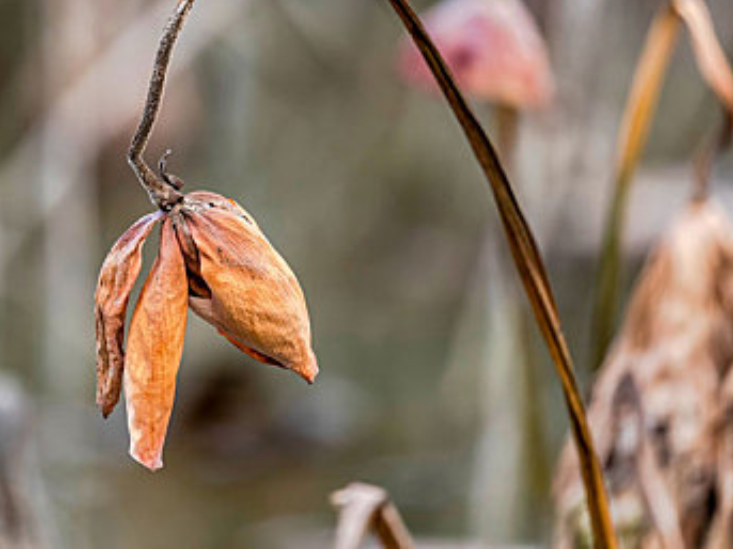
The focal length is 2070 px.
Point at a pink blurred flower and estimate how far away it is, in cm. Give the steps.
Pixel: (486, 48)
Endpoints: (424, 22), (554, 84)
Size in pixels = sqrt((554 - 424)^2 + (84 - 22)^2) = 144 px
True size ≈ 6.4 cm
Depth = focal length * true size / size in pixels = 2070 * 6.4 / 144 = 92.0 cm
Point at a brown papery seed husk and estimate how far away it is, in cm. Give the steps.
Pixel: (157, 351)
Endpoints: (144, 464), (172, 225)
Size in pixels = sqrt((172 - 144)^2 + (464 - 225)^2) = 241 px
True size ≈ 7.0 cm
Depth = focal length * true size / size in pixels = 2070 * 7.0 / 241 = 60.1 cm
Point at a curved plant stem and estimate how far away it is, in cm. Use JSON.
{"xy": [642, 127], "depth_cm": 79.0}
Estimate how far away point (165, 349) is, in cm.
60.5
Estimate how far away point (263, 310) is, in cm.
61.3
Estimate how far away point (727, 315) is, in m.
0.811
